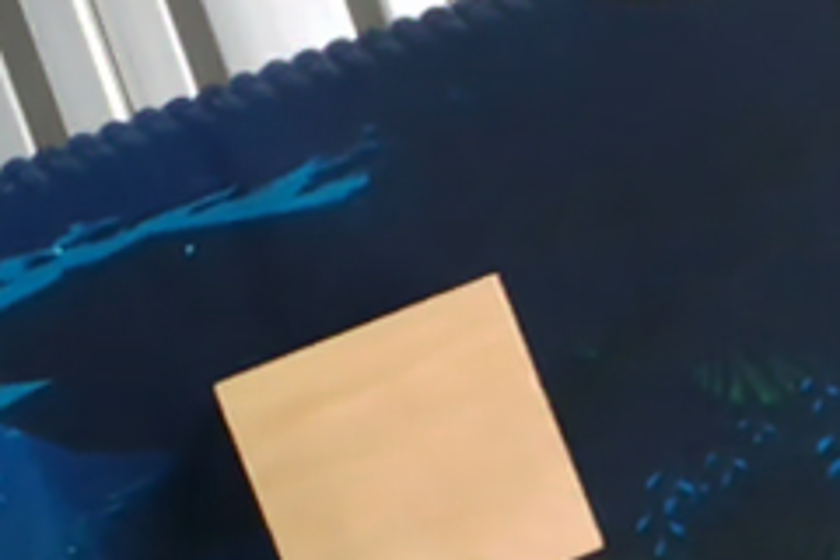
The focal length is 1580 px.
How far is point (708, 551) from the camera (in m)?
0.375
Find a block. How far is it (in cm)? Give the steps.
Location: (397, 439)
Edges: (266, 524), (550, 412)
Size in pixels = √((550 - 266)² + (524 - 412)²) = 305 px
Physical size ≈ 6.0 cm
Depth = focal length · physical size / size in pixels = 1580 · 6.0 / 305 = 31.1 cm
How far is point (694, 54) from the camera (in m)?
0.379
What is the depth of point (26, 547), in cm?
36.6
